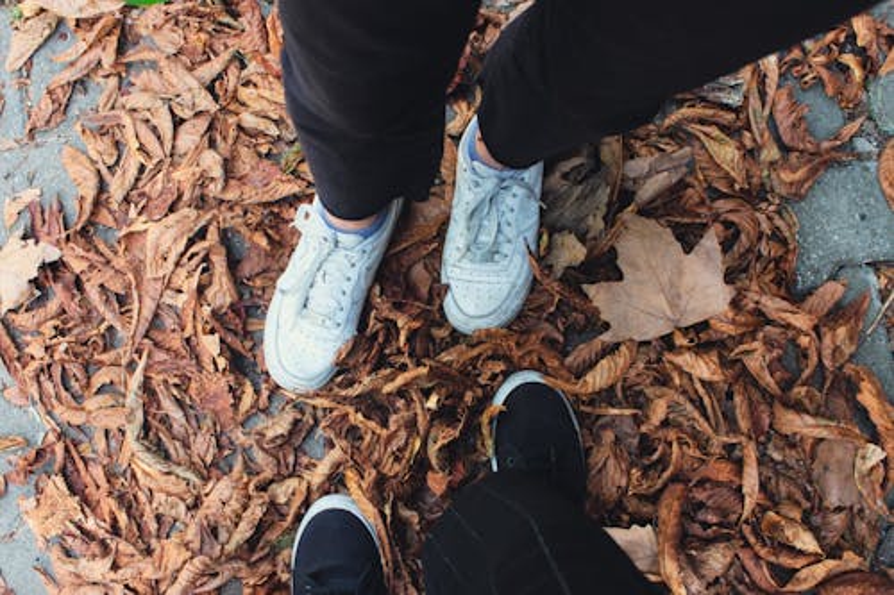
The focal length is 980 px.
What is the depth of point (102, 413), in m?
1.210
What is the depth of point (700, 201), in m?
1.198
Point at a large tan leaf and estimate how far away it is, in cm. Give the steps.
Location: (660, 283)
Endpoints: (598, 306), (721, 259)
Span in pixels = √((721 − 598)² + (306 − 259)²) = 132 px
Actual span ≈ 15.4 cm
Distance = focal length × actual span ÷ span in pixels = 980 × 15.4 ÷ 132 = 114.3 cm
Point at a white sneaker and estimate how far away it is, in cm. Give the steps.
Location: (489, 242)
Endpoints: (476, 118), (481, 327)
Span in pixels = √((481 − 476)² + (327 − 118)²) = 209 px
Actual span ≈ 24.7 cm
Distance = focal length × actual span ÷ span in pixels = 980 × 24.7 ÷ 209 = 115.8 cm
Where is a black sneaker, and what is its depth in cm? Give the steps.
Location: (539, 433)
Endpoints: (506, 379), (580, 502)
Span in pixels = √((580 − 506)² + (502 − 379)²) = 144 px
Actual span ≈ 16.9 cm
Distance = focal length × actual span ÷ span in pixels = 980 × 16.9 ÷ 144 = 115.0 cm
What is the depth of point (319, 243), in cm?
111.5
